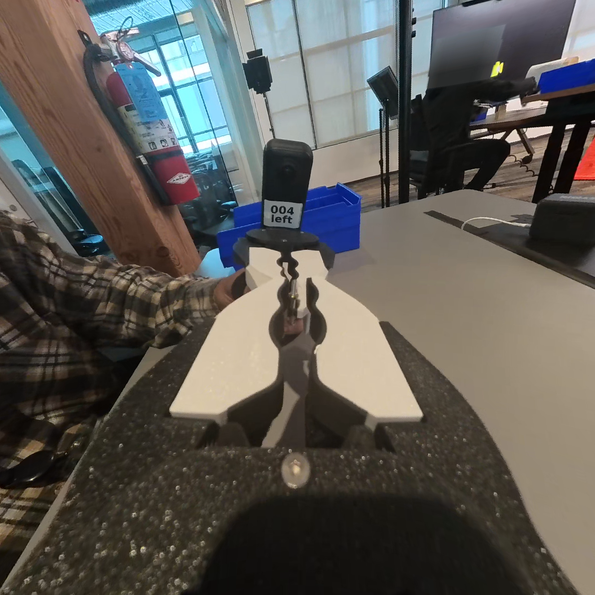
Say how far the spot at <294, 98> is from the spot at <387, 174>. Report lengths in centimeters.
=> 336.6 centimeters.
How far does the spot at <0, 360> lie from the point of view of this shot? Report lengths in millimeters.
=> 269 millimeters.
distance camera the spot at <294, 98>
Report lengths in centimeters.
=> 421.8 centimeters.
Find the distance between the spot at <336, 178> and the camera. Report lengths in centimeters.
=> 488.0 centimeters.
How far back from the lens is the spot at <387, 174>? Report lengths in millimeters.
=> 1974 millimeters.
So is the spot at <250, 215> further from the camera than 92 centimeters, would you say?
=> No.
